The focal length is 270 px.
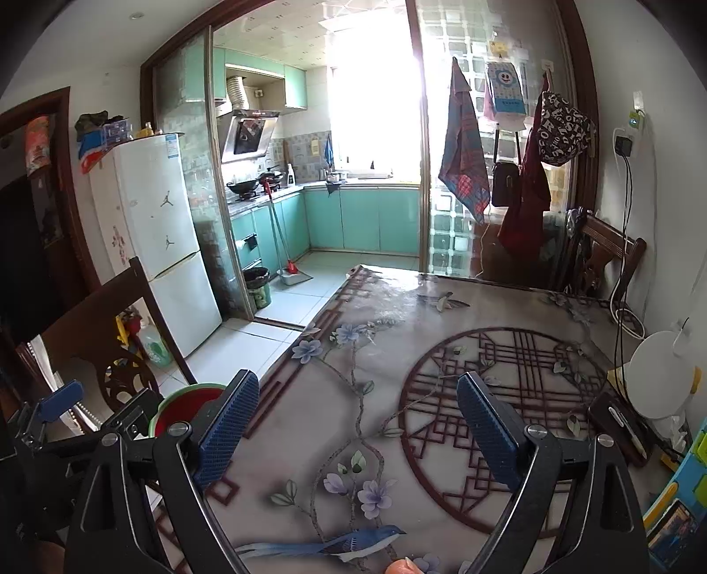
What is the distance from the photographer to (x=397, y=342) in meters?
0.52

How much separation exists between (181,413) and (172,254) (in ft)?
4.24

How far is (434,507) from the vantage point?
24.5 cm

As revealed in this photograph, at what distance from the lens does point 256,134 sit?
2.36m

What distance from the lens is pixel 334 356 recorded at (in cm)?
49.8

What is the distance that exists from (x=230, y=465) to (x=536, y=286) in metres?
1.35

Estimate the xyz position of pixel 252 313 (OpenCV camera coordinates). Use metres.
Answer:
(-0.775, 0.117, 1.969)

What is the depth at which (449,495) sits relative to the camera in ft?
0.84

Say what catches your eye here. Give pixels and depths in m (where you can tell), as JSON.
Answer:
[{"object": "dark case", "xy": [619, 431]}, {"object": "flowered tablecloth", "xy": [376, 353], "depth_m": 0.499}]

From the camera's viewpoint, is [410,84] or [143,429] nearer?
[143,429]

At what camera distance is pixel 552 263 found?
1036 millimetres

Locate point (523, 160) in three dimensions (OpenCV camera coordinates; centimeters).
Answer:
(66.2, -53.8, 81.8)

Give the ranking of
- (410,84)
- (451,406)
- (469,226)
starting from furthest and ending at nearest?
(410,84) → (469,226) → (451,406)

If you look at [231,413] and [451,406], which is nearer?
[231,413]

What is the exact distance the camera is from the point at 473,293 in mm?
660

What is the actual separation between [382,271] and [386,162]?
251.2 cm

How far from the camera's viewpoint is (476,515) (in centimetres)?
22.3

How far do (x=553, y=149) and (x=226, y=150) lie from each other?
255.5 cm
